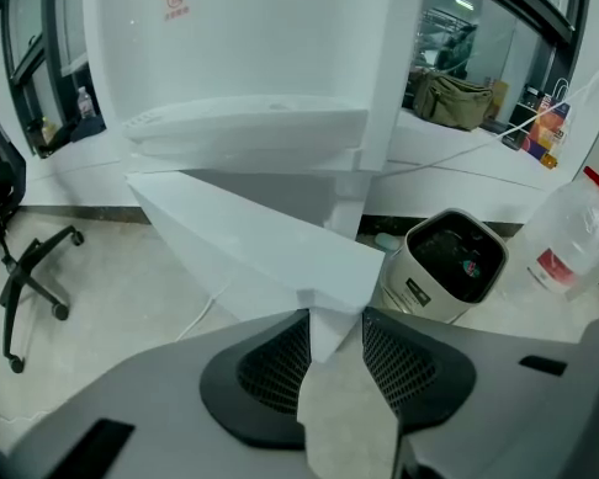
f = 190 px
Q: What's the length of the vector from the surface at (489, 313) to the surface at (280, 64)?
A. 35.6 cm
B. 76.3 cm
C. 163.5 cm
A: B. 76.3 cm
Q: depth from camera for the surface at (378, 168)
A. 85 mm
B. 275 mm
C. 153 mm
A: C. 153 mm
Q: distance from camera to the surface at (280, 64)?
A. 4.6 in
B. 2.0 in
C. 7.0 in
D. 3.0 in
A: A. 4.6 in
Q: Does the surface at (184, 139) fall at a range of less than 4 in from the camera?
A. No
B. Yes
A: A. No
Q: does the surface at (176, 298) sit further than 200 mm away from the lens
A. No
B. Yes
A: B. Yes
